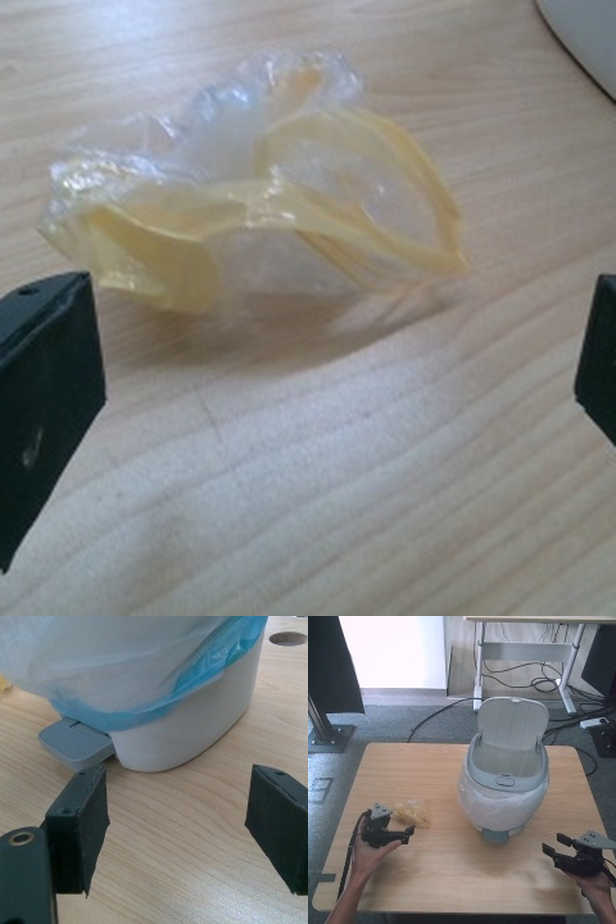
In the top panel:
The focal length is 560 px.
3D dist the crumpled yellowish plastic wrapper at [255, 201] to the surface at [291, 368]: 2.1 inches
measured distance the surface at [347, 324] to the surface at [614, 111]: 6.5 inches
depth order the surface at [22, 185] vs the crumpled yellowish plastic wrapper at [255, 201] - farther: The surface at [22, 185]
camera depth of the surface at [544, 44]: 10.4 inches
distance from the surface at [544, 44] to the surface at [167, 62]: 6.9 inches
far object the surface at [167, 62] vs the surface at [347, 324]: The surface at [167, 62]
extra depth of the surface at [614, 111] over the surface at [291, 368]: 3.0 inches
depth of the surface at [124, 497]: 5.6 inches
